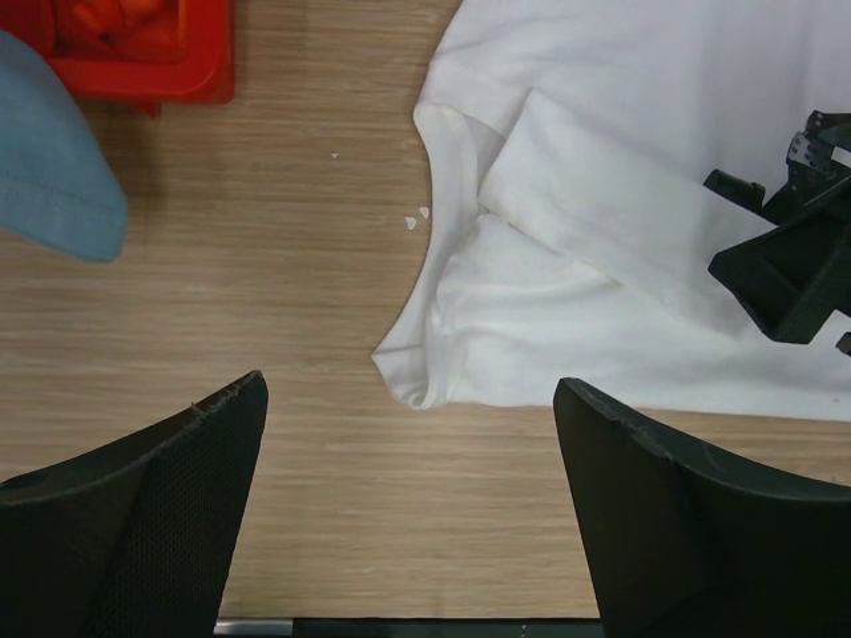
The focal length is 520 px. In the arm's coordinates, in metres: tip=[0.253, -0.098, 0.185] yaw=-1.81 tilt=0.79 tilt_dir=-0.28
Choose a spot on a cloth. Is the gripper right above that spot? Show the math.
Cloth: at (577, 120)
Going straight down, the gripper lands at: (407, 328)
Gap right in the image ≈ 0.102 m
Gap up in the image ≈ 0.124 m
Image right, in the arm's axes = (cos(yaw), sin(yaw)) = (cos(-1.81), sin(-1.81)) = (-0.237, -0.972)
Image up, in the arm's axes = (-sin(yaw), cos(yaw)) = (0.972, -0.237)
Move = gap right · image right + gap up · image up = 0.102 · (-0.237, -0.972) + 0.124 · (0.972, -0.237) = (0.096, -0.129) m
Goal = tip + move = (0.253, -0.098) + (0.096, -0.129) = (0.349, -0.227) m
Length of the move = √(0.096² + (-0.129)²) = 0.161 m
Lined up (within 0.02 m)? 0.161 ≥ 0.02, so no
